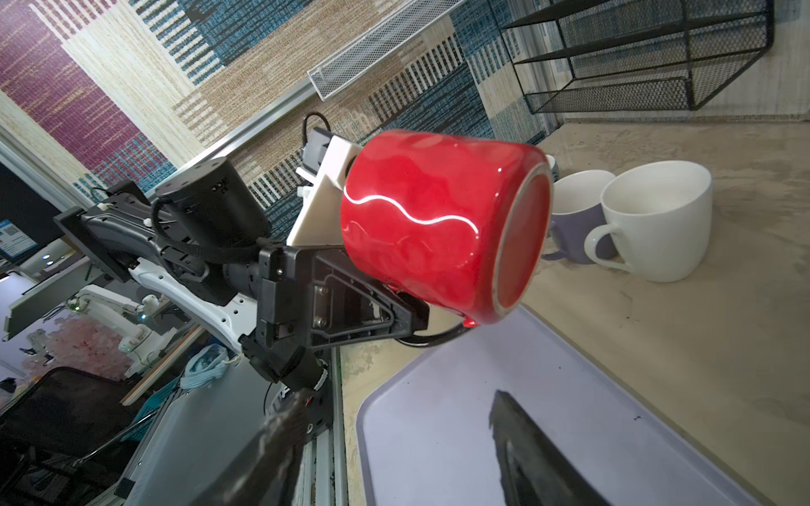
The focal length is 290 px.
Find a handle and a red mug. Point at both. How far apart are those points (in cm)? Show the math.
Handle: pixel (606, 229), depth ≈ 28.9 cm
Red mug: pixel (445, 206), depth ≈ 11.3 cm
Difference across the image ≈ 19.1 cm
Depth difference = 28.9 - 11.3 = 17.6 cm
Total distance = √(difference across the image² + depth difference²) = √(19.1² + 17.6²) = 26.0 cm
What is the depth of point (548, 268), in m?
0.412
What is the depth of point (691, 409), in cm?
22.8
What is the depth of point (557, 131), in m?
0.707
